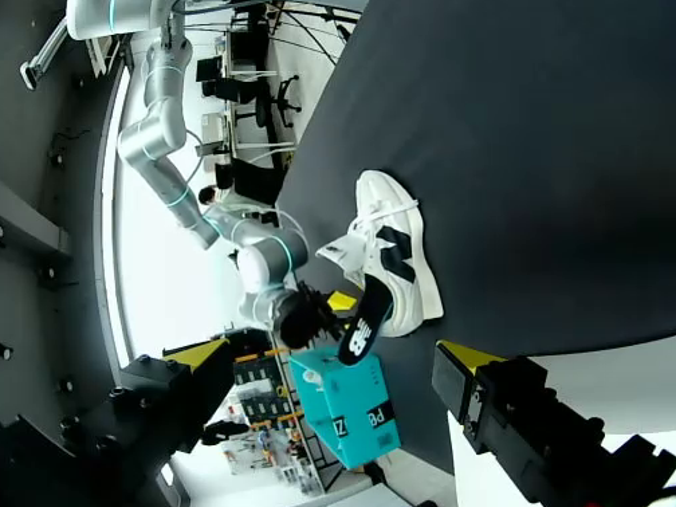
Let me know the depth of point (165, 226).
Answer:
From where the picture was taken, point (165, 226) is about 10.2ft away.
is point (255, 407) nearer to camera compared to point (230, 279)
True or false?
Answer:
true
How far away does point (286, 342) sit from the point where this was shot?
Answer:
The camera is separated from point (286, 342) by 1.6ft.
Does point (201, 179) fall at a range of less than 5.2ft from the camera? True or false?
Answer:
false
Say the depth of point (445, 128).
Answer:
The estimated depth of point (445, 128) from the camera is 1.2ft.
